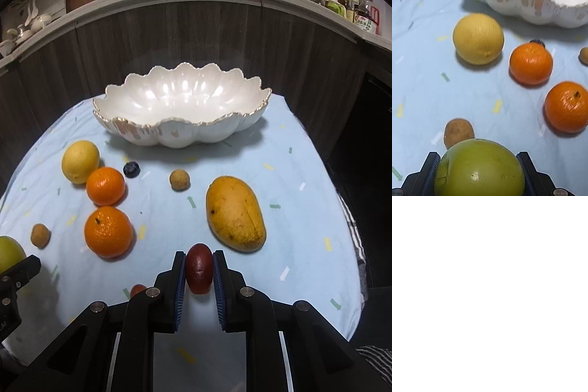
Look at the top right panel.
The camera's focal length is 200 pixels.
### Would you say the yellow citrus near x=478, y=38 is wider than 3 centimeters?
yes

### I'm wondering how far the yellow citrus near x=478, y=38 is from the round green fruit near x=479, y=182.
14.5 centimeters

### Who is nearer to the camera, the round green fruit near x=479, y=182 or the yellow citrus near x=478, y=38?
the round green fruit

